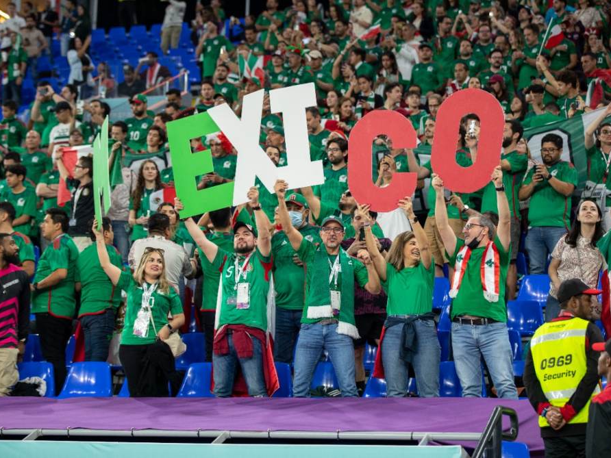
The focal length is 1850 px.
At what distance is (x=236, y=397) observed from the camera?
13.9m

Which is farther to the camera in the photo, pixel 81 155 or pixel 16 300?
pixel 81 155

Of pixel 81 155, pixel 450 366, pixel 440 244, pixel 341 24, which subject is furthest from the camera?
pixel 341 24

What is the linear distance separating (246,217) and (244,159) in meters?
1.96

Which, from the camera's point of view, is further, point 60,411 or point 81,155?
point 81,155

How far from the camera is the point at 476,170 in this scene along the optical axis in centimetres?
1380

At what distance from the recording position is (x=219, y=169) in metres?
21.6

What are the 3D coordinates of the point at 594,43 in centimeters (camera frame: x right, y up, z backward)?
(378, 243, -2421)

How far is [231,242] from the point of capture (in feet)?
54.3

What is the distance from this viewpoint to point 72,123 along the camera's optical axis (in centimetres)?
2638

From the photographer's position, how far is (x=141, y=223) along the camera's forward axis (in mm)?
19817

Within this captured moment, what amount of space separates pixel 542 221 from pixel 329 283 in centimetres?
390

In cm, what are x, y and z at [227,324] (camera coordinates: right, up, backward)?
(-60, -74, -1432)

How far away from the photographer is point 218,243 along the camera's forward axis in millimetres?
16714

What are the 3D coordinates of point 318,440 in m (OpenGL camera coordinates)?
(0.08, -1.31, -11.45)

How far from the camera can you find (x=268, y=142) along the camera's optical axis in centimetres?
2164

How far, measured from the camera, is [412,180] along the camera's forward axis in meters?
14.4

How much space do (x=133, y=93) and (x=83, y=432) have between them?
77.0 feet

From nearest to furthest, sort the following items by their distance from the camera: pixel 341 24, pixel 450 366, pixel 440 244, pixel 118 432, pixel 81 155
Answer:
1. pixel 118 432
2. pixel 450 366
3. pixel 440 244
4. pixel 81 155
5. pixel 341 24

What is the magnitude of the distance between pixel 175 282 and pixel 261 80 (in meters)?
11.8

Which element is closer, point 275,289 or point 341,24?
point 275,289

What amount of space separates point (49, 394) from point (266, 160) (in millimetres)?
2826

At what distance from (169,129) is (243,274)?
168 centimetres
